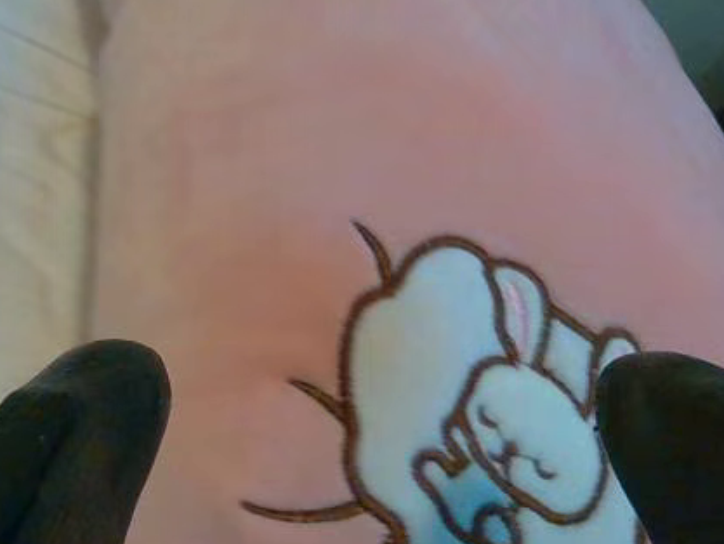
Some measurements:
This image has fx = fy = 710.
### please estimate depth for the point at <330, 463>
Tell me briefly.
The estimated depth of the point at <330, 463> from the camera is 14.5 centimeters.

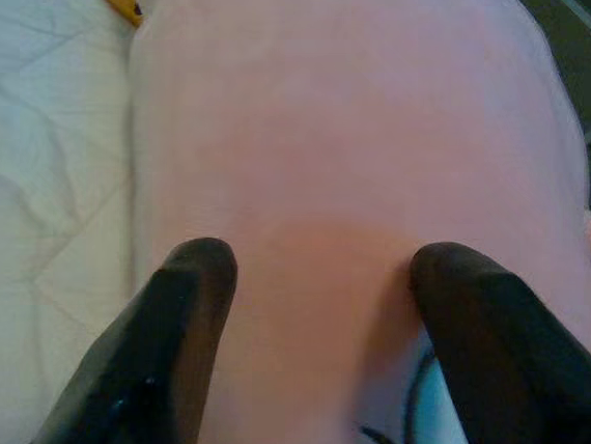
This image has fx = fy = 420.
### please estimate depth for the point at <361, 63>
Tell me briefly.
The estimated depth of the point at <361, 63> from the camera is 14.3 centimeters.

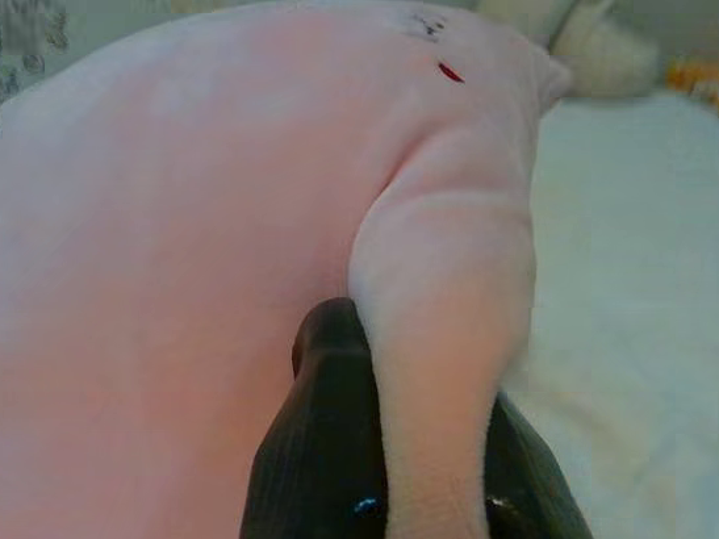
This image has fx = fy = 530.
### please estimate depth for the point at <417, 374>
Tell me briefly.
The estimated depth of the point at <417, 374> from the camera is 6.5 centimeters.

